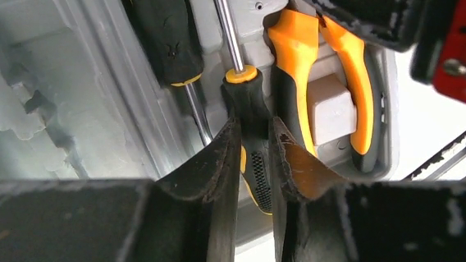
Question: How far to the side of the end effector does the orange-and-black pliers lie?
Answer: My estimate is 1.7 centimeters to the right.

Question: Along the viewing direction, how far away is the orange-and-black pliers?
Answer: Approximately 13.7 centimeters.

